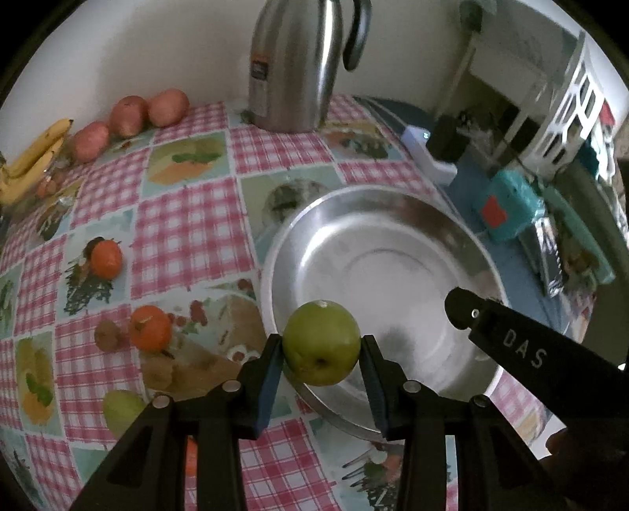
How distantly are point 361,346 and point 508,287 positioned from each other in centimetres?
26.8

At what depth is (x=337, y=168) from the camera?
277 millimetres

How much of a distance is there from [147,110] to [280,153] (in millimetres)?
270

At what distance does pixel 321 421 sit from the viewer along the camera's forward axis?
0.513 ft

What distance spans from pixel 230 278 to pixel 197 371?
82 millimetres

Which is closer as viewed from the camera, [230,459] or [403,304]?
[230,459]

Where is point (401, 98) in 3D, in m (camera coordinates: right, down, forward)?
(0.202, -0.433, 0.444)

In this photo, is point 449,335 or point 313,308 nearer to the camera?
point 313,308

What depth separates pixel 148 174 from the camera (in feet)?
0.760

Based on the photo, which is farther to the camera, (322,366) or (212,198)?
(212,198)

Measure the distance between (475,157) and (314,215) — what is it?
0.445 m

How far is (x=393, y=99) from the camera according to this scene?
44.2 cm

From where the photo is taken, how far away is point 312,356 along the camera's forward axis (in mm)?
100

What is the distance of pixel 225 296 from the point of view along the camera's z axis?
187mm

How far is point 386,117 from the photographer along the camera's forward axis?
0.380m

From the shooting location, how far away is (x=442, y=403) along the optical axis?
0.063m

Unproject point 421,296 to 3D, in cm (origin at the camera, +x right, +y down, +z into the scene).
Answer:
(9.9, 1.9, 21.7)

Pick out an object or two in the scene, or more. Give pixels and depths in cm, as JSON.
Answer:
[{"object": "green apple", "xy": [321, 343], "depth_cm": 10.0}]
